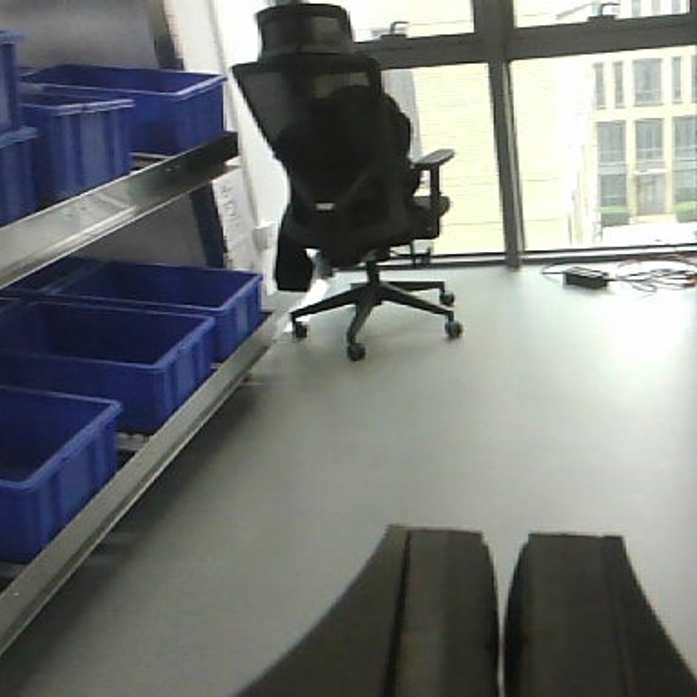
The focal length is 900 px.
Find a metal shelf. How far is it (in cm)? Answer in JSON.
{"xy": [82, 211], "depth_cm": 180.1}
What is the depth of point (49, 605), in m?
1.807
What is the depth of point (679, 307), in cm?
311.8
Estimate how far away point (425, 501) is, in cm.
206.6
